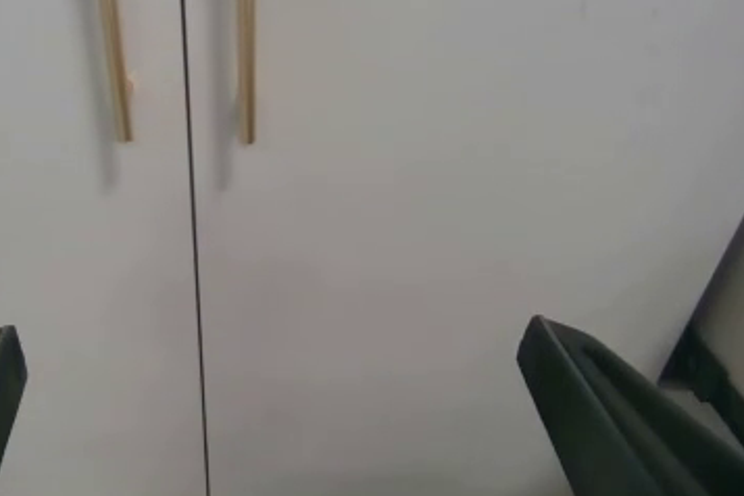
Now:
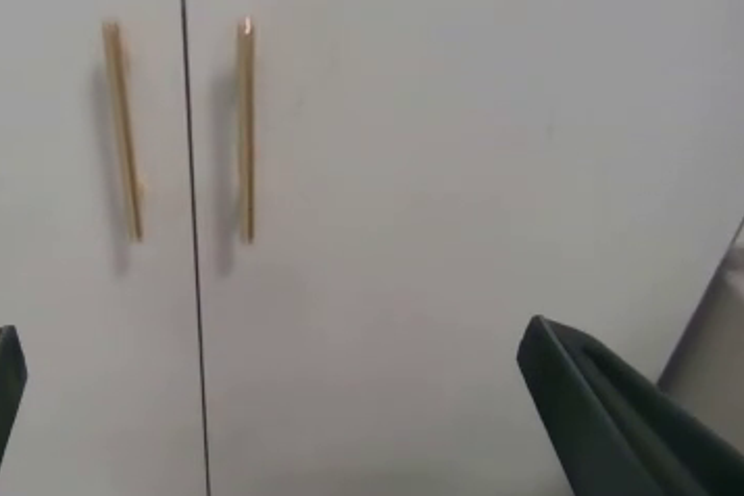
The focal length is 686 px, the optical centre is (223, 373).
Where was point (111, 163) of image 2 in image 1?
[96, 53]
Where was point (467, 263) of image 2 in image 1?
[488, 175]
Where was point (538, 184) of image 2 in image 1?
[569, 79]
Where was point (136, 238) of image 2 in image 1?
[124, 143]
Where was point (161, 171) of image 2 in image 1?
[151, 63]
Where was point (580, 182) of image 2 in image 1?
[615, 76]
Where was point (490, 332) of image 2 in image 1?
[512, 257]
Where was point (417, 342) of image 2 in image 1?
[432, 270]
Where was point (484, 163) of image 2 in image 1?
[509, 53]
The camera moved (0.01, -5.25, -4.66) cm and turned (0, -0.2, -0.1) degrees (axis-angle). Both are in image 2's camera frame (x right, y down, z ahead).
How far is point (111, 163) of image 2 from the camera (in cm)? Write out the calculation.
In image 1: (96, 53)
Lens distortion: small
Corrected for the turn = (96, 53) rotated by (0, 0.2, 0.1) degrees = (99, 53)
Disparity in y = 53 − 163 = -110 px
Pixels from centre = 53 − 373 = -320 px
Depth = (focal length × move down − pixels from centre × move ahead) ÷ disparity = (686 × (-5.25) − (-320) × (-4.66)) ÷ (-110) = (-3601.5 − 1491.2) ÷ (-110) = -5092.7 ÷ (-110) = 46.3 cm
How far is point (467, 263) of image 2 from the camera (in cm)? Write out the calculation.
In image 1: (488, 175)
Lens distortion: small
Corrected for the turn = (488, 175) rotated by (0, 0.2, 0.1) degrees = (491, 175)
Disparity in y = 175 − 263 = -88 px
Pixels from centre = 175 − 373 = -198 px
Depth = (focal length × move down − pixels from centre × move ahead) ÷ disparity = (686 × (-5.25) − (-198) × (-4.66)) ÷ (-88) = (-3601.5 − 922.68) ÷ (-88) = -4524.18 ÷ (-88) = 51.4 cm
